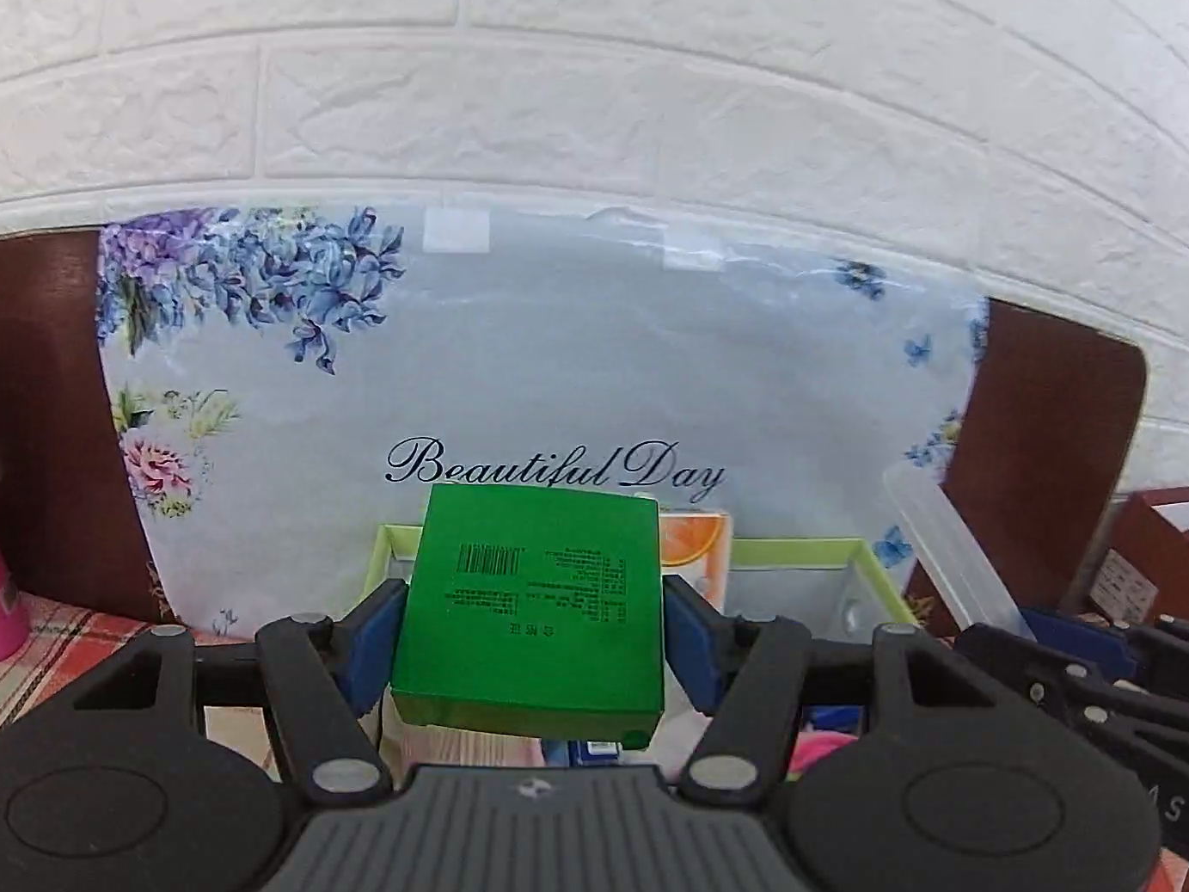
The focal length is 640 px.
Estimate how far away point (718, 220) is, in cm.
29.1
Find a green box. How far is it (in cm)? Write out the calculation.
Position in the image: (534, 609)
Opposite edges: (407, 598), (662, 626)
Apparent span = sqrt((662 - 407)^2 + (626 - 598)^2) = 257 px
Physical span ≈ 5.7 cm
Distance = focal length * physical span / apparent span = 640 * 5.7 / 257 = 14.2 cm
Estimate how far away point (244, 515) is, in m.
0.322
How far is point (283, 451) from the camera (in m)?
0.307
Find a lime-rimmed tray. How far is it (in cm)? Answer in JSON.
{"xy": [800, 550], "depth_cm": 33.9}
